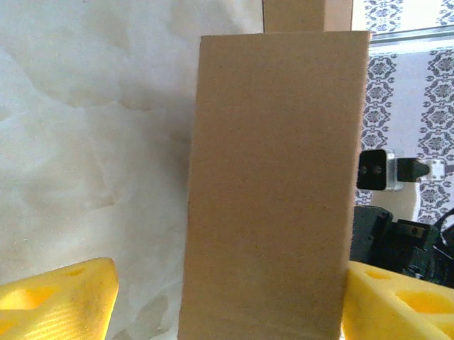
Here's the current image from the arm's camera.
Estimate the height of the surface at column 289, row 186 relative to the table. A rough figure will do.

Its height is 8 cm.

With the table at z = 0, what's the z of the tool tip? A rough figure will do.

The tips are 6 cm up.

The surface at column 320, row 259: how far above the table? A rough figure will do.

It's 9 cm up.

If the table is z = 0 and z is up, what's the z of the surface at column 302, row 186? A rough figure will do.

It's 8 cm up.

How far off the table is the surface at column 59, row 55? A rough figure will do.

It's 0 cm up.

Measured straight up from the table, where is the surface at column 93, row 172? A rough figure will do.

Its height is 0 cm.

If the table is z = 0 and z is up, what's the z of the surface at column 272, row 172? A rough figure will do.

It's 7 cm up.

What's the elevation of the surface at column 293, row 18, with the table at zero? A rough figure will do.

It's 3 cm up.

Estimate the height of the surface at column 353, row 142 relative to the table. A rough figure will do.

It's 9 cm up.

